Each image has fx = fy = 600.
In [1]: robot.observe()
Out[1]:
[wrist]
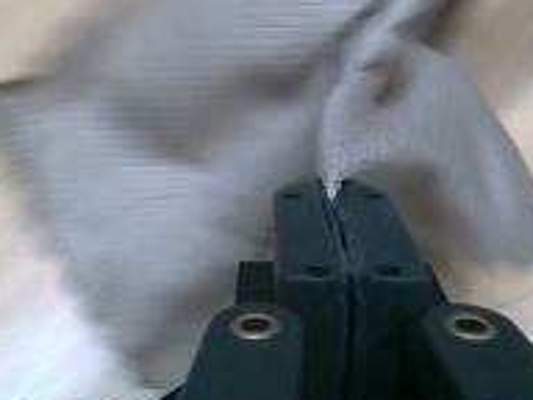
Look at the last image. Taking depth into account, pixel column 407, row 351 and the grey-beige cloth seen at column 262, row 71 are 6 inches apart.
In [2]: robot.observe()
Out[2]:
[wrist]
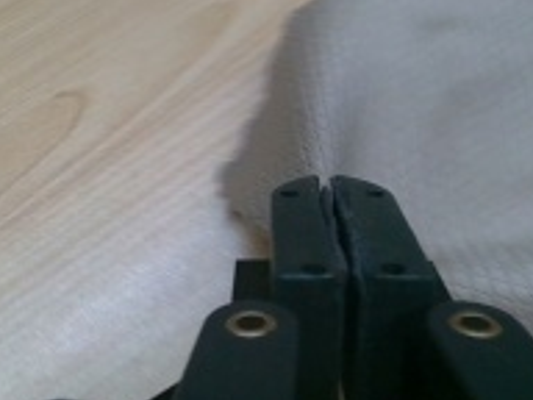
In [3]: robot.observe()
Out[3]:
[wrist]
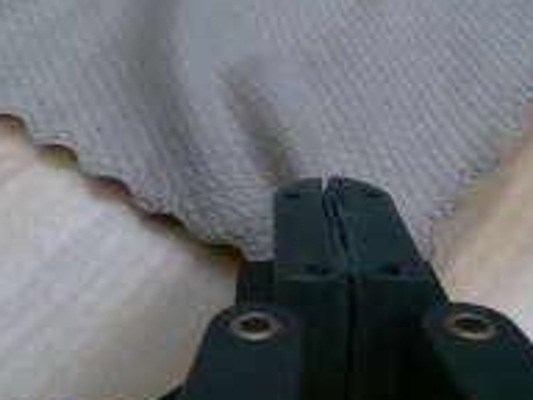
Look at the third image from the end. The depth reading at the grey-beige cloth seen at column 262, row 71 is 8 inches.
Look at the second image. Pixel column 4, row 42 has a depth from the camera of 7 inches.
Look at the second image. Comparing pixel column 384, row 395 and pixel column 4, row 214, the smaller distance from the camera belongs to pixel column 384, row 395.
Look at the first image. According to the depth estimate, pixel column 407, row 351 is 3 inches from the camera.
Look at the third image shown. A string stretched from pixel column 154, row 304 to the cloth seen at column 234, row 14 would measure 3 inches.
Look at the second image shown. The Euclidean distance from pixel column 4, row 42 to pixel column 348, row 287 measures 6 inches.
